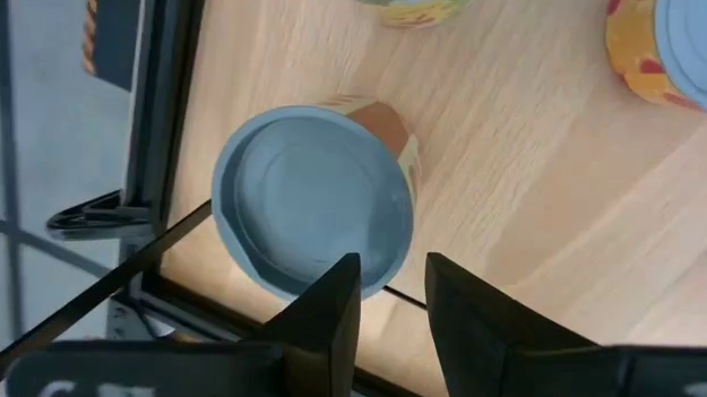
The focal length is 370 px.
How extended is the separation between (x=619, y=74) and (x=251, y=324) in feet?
0.790

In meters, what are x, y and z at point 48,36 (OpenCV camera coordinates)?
(-0.918, -0.486, 1.104)

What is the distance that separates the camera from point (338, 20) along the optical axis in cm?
14.4

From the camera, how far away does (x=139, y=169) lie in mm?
218

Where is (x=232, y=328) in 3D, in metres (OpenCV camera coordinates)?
(-0.079, 0.085, 0.238)

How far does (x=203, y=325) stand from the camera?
0.237 metres

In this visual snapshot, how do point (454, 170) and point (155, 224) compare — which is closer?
point (454, 170)

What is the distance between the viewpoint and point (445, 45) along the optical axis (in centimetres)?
14.0

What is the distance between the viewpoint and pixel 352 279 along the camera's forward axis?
8.5cm

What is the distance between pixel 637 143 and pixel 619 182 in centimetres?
1.6

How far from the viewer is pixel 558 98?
137 millimetres

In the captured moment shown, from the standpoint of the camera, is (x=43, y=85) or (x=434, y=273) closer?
(x=434, y=273)

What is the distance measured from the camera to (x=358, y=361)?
238mm

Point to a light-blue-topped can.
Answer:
(312,208)

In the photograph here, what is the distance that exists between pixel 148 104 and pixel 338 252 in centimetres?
15.0

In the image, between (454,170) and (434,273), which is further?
(454,170)

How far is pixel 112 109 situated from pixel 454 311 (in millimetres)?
1328

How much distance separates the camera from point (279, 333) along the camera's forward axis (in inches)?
2.37
